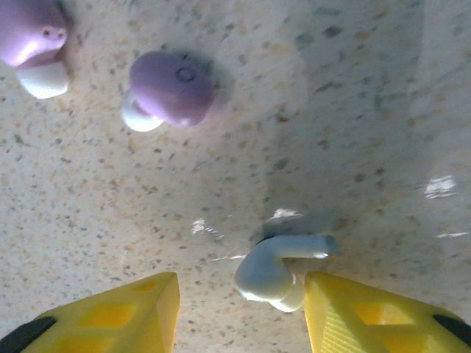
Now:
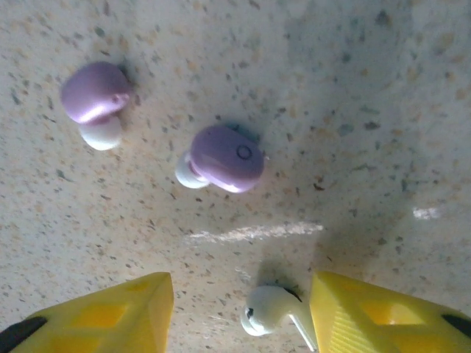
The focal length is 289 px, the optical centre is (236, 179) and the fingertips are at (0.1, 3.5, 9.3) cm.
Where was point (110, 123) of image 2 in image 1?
[51, 67]
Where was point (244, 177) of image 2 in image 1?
[190, 105]
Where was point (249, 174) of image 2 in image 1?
[195, 102]
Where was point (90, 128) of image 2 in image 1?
[27, 71]
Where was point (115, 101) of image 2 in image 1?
[48, 36]
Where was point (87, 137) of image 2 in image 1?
[28, 83]
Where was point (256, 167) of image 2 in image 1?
[201, 92]
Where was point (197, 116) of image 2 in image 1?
[142, 49]
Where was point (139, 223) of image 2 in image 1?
[103, 186]
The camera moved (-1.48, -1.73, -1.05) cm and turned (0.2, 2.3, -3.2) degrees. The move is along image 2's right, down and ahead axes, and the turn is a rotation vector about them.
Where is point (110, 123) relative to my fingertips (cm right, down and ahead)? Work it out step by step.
In image 1: (51, 67)
Lens distortion: small
With the camera's turn undone = (51, 67) rotated by (-0.2, -2.3, 3.2) degrees = (41, 54)
Parallax in x = 41 − 110 = -69 px
Pixels from centre = 41 − 236 = -195 px
Depth = (focal length × move right − pixels from centre × move ahead) ÷ parallax = (289 × (-1.48) − (-195) × (-1.05)) ÷ (-69) = (-427.72 − 204.75) ÷ (-69) = -632.47 ÷ (-69) = 9.2 cm
Right of the camera = (x − centre x) × depth ÷ focal length = (110 − 236) × 9.2 ÷ 289 = -4.0 cm
Down from the camera = (y − centre y) × depth ÷ focal length = (123 − 179) × 9.2 ÷ 289 = -1.8 cm
From the fingertips = (right, down, depth) − fingertips = (-4.0, -1.8, 9.2) − (0.1, 3.5, 9.3) = (-4.1, -5.3, -0.1) cm
Is that point where the fingertips would close? no
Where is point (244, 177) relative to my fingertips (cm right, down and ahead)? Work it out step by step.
In image 1: (190, 105)
Lens distortion: small
With the camera's turn undone = (190, 105) rotated by (-0.2, -2.3, 3.2) degrees = (182, 103)
Parallax in y = 103 − 177 = -74 px
Pixels from centre = 103 − 179 = -76 px
Depth = (focal length × move down − pixels from centre × move ahead) ÷ parallax = (289 × (-1.73) − (-76) × (-1.05)) ÷ (-74) = (-499.97 − 79.8) ÷ (-74) = -579.77 ÷ (-74) = 7.8 cm
Right of the camera = (x − centre x) × depth ÷ focal length = (244 − 236) × 7.8 ÷ 289 = 0.2 cm
Down from the camera = (y − centre y) × depth ÷ focal length = (177 − 179) × 7.8 ÷ 289 = -0.1 cm
From the fingertips = (right, down, depth) − fingertips = (0.2, -0.1, 7.8) − (0.1, 3.5, 9.3) = (0.1, -3.6, -1.5) cm
Is that point where the fingertips would close? no
